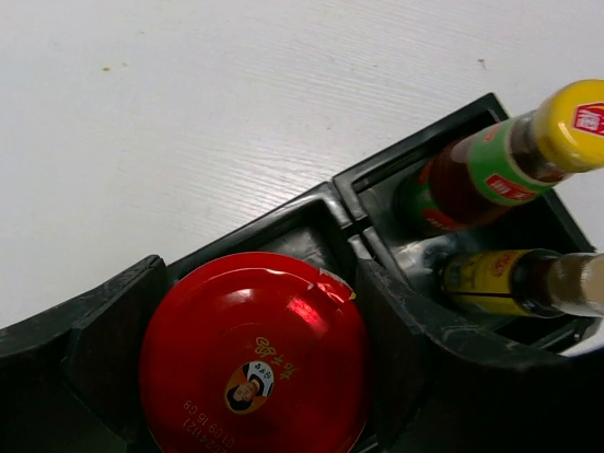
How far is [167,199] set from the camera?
1.122 ft

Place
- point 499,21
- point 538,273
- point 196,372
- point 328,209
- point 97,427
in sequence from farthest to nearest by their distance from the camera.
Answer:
point 499,21
point 328,209
point 538,273
point 196,372
point 97,427

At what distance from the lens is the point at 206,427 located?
11.4 cm

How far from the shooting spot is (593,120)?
0.157m

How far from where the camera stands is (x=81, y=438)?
0.265 ft

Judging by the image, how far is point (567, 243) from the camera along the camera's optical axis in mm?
275

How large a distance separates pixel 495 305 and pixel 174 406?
0.211 metres

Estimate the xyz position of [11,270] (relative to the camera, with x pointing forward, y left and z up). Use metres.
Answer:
(0.331, 0.234, -0.036)

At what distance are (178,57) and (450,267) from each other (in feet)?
0.907

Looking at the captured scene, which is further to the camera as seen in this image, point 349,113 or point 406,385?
point 349,113

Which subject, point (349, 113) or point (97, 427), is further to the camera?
point (349, 113)

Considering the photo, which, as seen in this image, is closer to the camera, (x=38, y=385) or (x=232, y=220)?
(x=38, y=385)

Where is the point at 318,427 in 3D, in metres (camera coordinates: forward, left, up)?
(0.114, -0.004, -0.053)

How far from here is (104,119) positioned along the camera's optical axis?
348 millimetres

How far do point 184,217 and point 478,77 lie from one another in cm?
27.0

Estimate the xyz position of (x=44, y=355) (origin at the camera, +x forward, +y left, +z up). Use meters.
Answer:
(0.067, 0.042, -0.021)

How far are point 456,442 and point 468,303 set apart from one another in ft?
0.805

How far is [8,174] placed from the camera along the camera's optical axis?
1.114 ft

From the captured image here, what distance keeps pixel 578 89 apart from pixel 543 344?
0.196 m

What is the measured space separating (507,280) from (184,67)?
0.956 ft

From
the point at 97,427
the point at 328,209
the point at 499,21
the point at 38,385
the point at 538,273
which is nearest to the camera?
the point at 38,385

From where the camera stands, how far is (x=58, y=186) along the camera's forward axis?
13.39 inches

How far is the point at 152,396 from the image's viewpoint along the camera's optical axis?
0.363 feet
